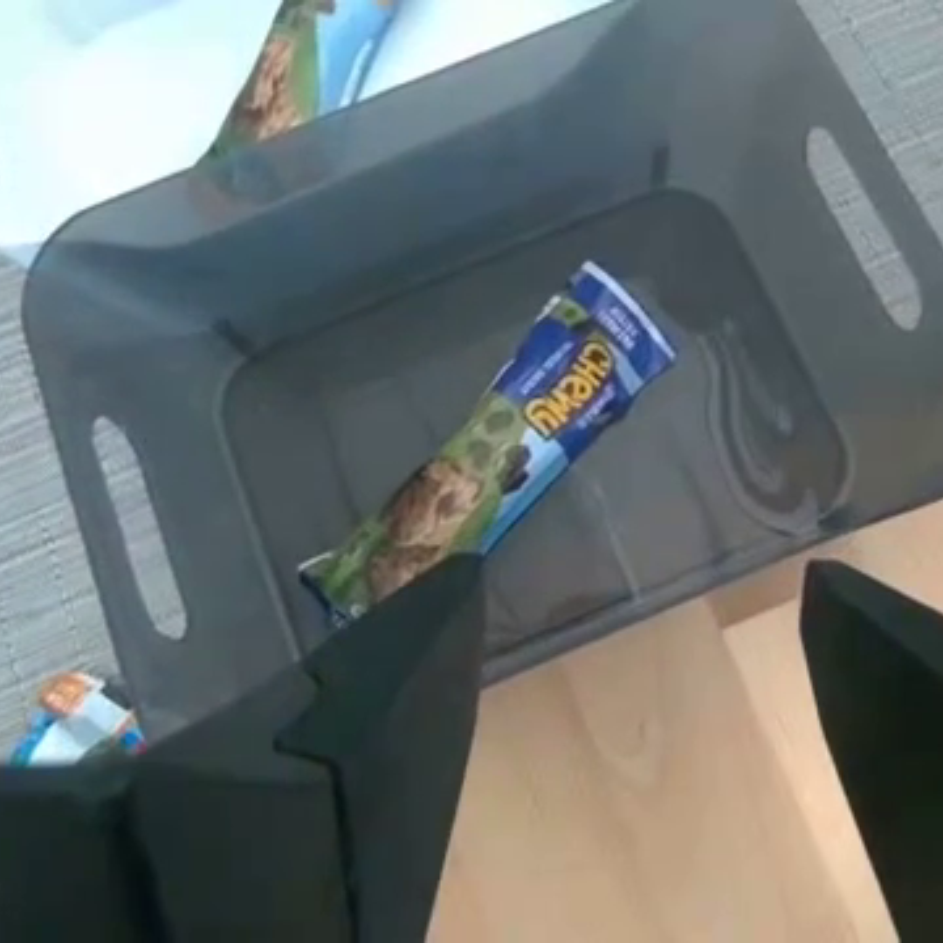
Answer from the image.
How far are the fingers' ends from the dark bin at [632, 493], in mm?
148 millimetres

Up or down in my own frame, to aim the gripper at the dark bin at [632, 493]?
down

